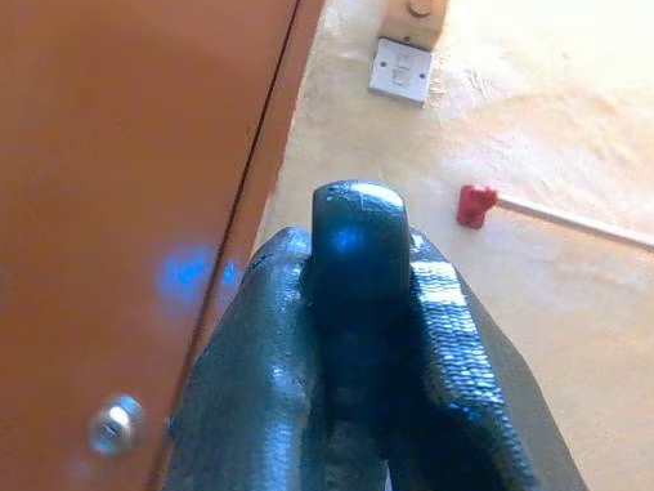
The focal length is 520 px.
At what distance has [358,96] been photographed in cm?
64.6

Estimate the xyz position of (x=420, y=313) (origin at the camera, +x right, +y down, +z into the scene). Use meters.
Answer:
(0.012, 0.009, 0.069)

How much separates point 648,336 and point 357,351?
0.736m

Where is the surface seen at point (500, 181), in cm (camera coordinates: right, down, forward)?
(21.7, -8.1, 66.3)

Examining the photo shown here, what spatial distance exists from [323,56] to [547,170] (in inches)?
12.59

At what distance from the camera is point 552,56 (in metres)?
0.694

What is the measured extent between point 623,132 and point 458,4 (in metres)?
0.276

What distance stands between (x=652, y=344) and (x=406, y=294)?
739 millimetres

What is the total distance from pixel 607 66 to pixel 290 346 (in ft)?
2.594

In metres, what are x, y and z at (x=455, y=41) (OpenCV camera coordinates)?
(0.165, -0.263, 0.671)

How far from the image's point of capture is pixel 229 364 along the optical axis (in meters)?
0.063

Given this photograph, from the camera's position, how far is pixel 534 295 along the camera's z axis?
0.658 meters

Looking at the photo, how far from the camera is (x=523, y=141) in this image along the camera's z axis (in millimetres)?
675

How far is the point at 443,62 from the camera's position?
0.666 meters

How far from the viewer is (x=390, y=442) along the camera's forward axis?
2.96 inches

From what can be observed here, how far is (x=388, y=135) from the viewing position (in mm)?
646

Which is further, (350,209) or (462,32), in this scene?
(462,32)

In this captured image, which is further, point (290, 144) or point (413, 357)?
point (290, 144)

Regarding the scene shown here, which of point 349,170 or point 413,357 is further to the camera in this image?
point 349,170

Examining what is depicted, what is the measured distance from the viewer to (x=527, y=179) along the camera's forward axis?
67.0cm

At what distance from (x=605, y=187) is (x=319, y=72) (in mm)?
397
